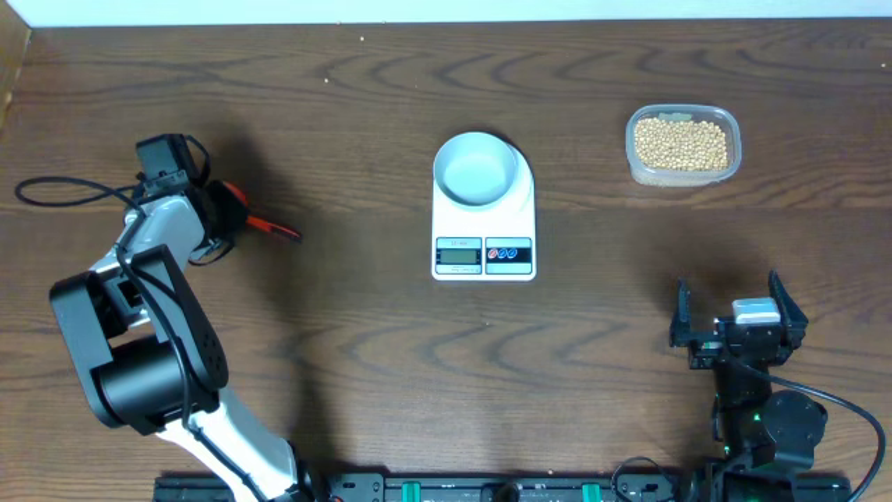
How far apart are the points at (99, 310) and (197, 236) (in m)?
0.165
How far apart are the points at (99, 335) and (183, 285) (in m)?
0.071
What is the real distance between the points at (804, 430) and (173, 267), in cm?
57.2
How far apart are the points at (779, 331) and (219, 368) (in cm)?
60.3
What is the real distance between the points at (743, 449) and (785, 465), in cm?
7.4
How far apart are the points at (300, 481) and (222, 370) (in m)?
0.229
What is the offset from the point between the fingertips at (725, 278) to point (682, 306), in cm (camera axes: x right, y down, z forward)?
-5.9, 3.1, -2.2
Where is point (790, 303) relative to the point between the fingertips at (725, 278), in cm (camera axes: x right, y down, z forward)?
4.8, 2.5, -5.4
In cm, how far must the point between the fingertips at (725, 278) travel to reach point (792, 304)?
7.9
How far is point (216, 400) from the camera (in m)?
0.532
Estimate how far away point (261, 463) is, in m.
0.631
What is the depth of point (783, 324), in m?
0.705
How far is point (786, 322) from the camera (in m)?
0.694
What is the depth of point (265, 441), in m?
0.666
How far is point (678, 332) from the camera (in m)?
0.707
